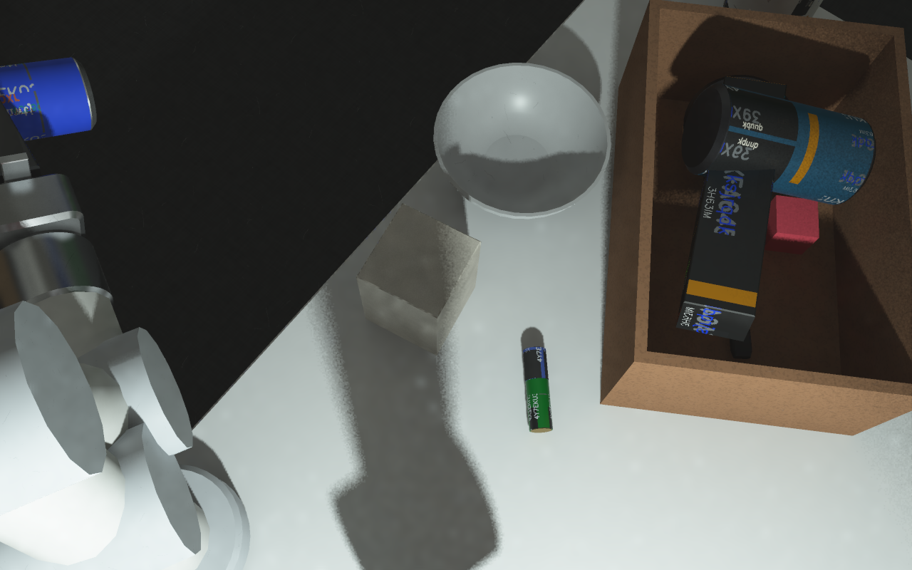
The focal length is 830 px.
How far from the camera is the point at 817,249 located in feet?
2.339

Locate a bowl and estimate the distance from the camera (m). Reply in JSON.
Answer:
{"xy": [521, 140], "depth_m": 0.743}

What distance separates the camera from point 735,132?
0.574 m

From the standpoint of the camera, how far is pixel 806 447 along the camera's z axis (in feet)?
2.143

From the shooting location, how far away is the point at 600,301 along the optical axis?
694mm

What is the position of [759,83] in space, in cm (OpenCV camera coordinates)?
(22.9, -15.1, 62.8)

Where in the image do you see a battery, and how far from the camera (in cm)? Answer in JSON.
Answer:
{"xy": [537, 390], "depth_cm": 64.6}

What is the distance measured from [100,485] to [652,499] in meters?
0.402

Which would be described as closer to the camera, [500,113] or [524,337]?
[524,337]

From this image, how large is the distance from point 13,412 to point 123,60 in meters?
1.447

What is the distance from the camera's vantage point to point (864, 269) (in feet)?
2.146

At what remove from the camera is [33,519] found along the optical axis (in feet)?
1.213

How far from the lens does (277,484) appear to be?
24.88 inches

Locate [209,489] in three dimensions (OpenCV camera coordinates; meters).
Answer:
(-0.176, 0.146, 0.595)

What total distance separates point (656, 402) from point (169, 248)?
1059 millimetres

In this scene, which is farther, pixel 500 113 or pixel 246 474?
pixel 500 113

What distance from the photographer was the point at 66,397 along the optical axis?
0.353 metres

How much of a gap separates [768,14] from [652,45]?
0.328 ft

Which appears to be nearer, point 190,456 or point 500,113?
point 190,456
